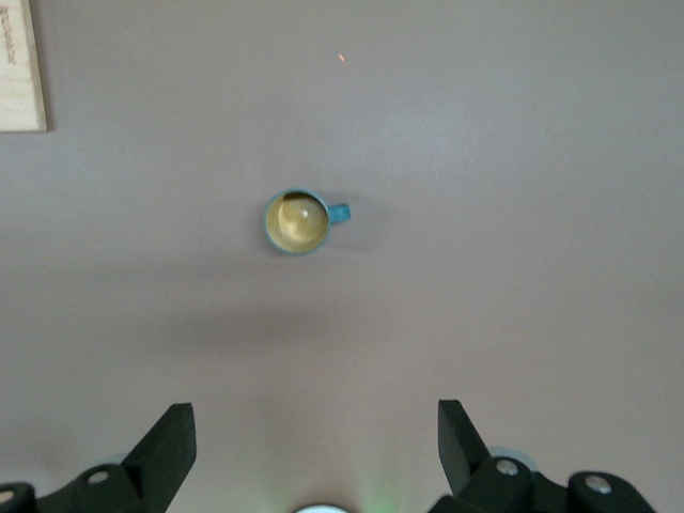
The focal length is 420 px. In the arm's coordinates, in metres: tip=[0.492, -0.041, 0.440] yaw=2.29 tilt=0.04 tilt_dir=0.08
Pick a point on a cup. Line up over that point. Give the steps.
Cup: pixel (300, 219)
Where the gripper would land: (342, 253)
Error right in the image ≈ -0.058 m
Error up in the image ≈ 0.049 m
Image right, in the arm's axes = (cos(yaw), sin(yaw)) = (cos(2.29), sin(2.29)) = (-0.659, 0.752)
Image up, in the arm's axes = (-sin(yaw), cos(yaw)) = (-0.752, -0.659)
Move = error right × image right + error up × image up = -0.058 × (-0.659, 0.752) + 0.049 × (-0.752, -0.659) = (0.001, -0.076) m
New position = tip + move = (0.492, -0.041) + (0.001, -0.076) = (0.493, -0.117) m
Distance to move = √(0.001² + (-0.076)²) = 0.076 m
Lined up to begin with (within 0.02 m)? 0.076 ≥ 0.02, so no
